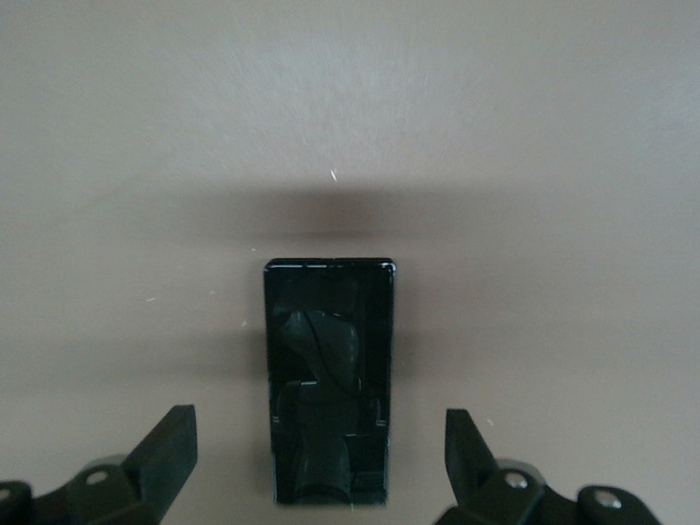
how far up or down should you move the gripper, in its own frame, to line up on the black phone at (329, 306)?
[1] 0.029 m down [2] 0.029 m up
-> [2] 0.029 m up
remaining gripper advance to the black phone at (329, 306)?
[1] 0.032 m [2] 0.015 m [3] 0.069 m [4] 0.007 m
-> [3] 0.069 m
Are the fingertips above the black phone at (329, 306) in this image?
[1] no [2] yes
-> [1] no
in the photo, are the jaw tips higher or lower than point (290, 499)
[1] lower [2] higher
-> [2] higher
